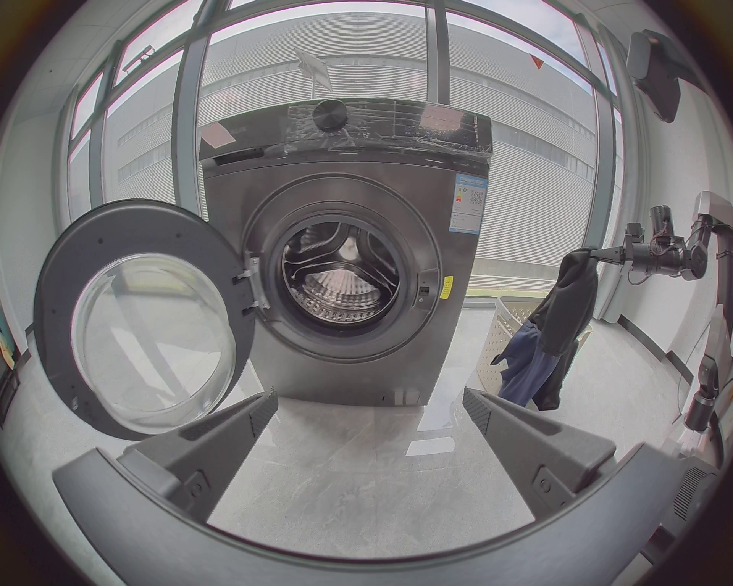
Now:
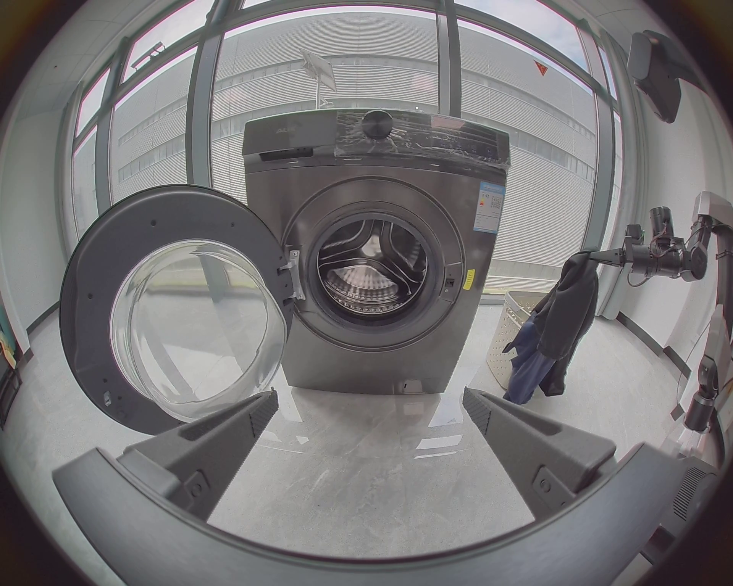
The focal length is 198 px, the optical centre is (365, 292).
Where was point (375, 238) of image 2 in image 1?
[352, 240]
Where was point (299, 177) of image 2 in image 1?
[253, 180]
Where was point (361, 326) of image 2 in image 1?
[330, 337]
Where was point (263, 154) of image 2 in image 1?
[217, 158]
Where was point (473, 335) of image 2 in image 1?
[464, 341]
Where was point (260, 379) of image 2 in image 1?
[214, 395]
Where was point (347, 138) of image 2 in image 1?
[298, 133]
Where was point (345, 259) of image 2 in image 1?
[322, 263]
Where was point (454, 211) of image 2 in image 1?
[425, 210]
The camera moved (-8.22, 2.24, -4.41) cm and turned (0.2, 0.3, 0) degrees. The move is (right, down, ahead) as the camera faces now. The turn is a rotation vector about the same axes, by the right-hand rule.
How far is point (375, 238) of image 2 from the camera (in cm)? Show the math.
In image 1: (352, 240)
Lens distortion: small
With the camera's turn undone = (352, 240) rotated by (-0.2, -0.3, 0) degrees = (351, 241)
Disparity in x = 351 - 375 = -24 px
Pixels from centre = 351 - 365 = -14 px
Depth = (focal length * move right - pixels from centre * move ahead) / disparity = (198 * (-8.22) - (-14) * (-4.41)) / (-24) = (-1627.56 - 61.74) / (-24) = -1689.3 / (-24) = 70.4 cm
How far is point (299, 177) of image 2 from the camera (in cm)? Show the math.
In image 1: (253, 180)
Lens distortion: too large to triangulate
Depth by eye ~ 36.7 cm
